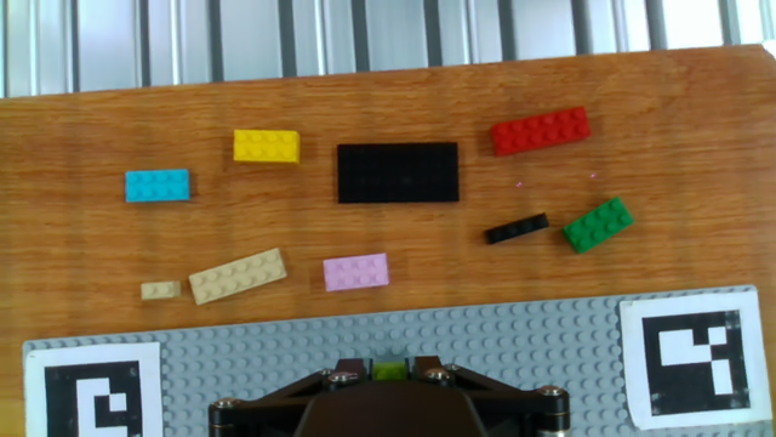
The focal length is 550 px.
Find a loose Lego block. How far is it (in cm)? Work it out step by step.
Position in the image: (355, 272)
Edge pixels: (323, 276), (387, 268)
Span in the image = √((387 - 323)² + (276 - 268)²) = 64 px
Real span ≈ 3.3 cm
Distance from the camera = focal length × real span / span in the image = 550 × 3.3 / 64 = 28.4 cm
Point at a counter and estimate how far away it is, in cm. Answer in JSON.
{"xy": [679, 145], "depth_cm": 29.3}
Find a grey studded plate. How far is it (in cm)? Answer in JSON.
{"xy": [486, 346], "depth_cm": 28.4}
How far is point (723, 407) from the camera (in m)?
0.280
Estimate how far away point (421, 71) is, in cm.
29.8
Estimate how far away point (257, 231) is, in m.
0.294
